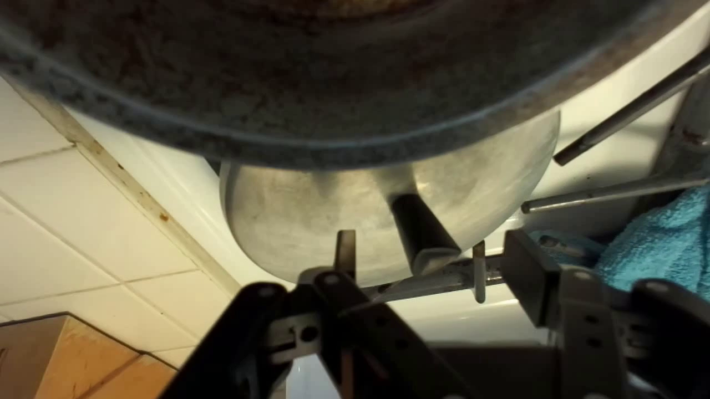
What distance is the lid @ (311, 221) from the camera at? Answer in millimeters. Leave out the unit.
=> 177
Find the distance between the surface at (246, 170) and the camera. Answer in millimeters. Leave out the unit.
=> 152
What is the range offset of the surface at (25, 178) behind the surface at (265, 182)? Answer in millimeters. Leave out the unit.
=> 47
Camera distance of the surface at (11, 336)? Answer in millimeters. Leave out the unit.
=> 287
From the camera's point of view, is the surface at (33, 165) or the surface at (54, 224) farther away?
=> surface at (54, 224)
